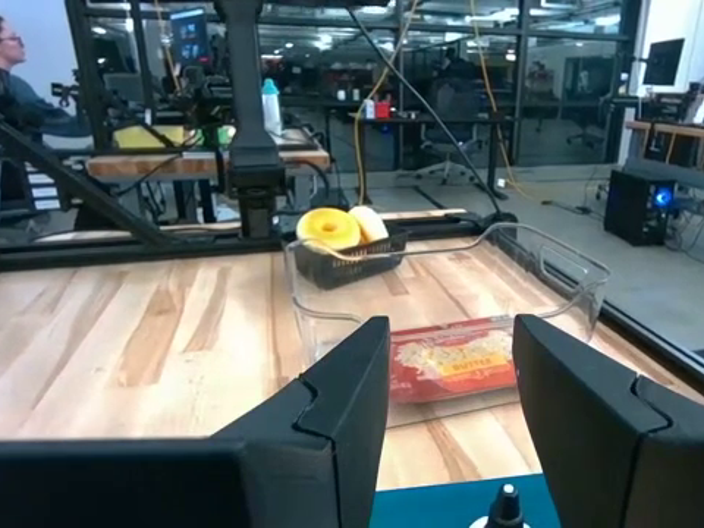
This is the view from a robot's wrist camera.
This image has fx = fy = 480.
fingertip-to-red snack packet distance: 12.2 inches
